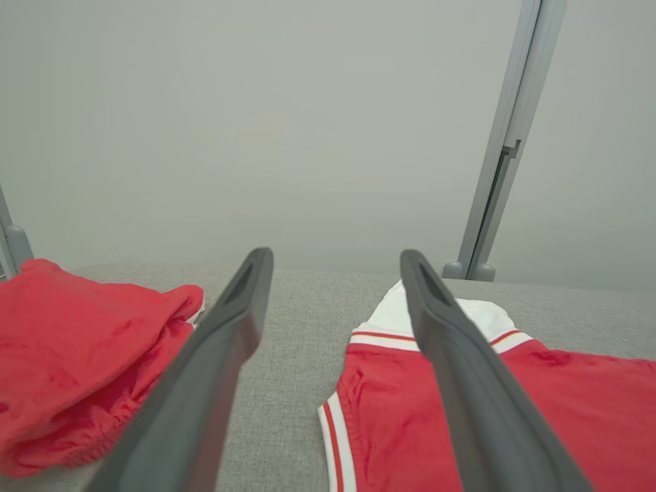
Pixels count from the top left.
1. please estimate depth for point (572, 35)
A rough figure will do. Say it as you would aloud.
fifty centimetres
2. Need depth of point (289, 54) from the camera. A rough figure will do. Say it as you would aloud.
fifty-six centimetres
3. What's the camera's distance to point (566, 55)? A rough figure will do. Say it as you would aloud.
fifty-two centimetres
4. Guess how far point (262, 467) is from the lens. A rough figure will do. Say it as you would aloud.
twenty centimetres
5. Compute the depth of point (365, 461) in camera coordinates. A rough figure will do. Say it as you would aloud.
twenty centimetres
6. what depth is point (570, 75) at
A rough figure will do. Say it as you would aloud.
fifty-three centimetres
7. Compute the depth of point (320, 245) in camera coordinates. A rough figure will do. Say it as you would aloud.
seventy-two centimetres
